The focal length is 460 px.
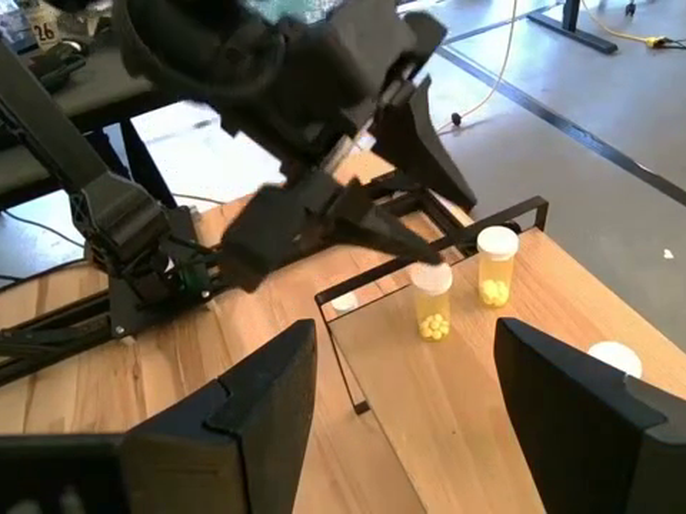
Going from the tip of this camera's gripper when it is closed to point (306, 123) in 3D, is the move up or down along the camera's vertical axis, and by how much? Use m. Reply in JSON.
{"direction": "up", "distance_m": 0.089}

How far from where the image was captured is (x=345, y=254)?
2.016 feet

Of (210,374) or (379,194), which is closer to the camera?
(210,374)

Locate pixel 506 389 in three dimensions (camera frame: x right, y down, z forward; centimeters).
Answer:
(3.5, 2.8, 9.7)

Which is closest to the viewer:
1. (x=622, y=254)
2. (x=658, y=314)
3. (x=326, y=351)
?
(x=326, y=351)

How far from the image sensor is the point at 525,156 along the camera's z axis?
79.60 inches

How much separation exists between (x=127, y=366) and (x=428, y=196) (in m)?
0.437

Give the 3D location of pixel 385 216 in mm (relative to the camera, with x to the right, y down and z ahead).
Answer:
(26, -25, 278)

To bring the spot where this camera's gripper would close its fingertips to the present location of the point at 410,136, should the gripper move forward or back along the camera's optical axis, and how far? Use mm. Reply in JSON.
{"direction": "forward", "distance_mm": 163}

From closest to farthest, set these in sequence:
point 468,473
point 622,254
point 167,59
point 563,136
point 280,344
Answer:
point 280,344 → point 167,59 → point 468,473 → point 622,254 → point 563,136

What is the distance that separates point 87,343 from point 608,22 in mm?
3328

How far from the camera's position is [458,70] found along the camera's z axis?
2.670 m

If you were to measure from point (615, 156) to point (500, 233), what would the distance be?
197.5 cm

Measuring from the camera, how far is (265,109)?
0.244 m

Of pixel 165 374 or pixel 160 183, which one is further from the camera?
pixel 160 183

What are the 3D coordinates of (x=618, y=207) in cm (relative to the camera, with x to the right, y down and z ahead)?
(106.0, -19.0, 171.2)

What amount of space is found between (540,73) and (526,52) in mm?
279

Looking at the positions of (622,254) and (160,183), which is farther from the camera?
(622,254)

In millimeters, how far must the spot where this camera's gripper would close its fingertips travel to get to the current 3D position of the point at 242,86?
181

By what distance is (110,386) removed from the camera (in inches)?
21.01

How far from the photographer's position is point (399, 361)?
0.321 meters

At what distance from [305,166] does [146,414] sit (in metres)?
0.386

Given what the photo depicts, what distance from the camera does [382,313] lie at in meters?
0.353

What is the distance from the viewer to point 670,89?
2.185m

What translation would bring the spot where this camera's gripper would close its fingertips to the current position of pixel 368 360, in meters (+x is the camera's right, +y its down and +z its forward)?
(0.001, 0.055, 0.219)

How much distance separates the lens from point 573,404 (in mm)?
71

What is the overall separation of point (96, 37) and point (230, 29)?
90.2 centimetres
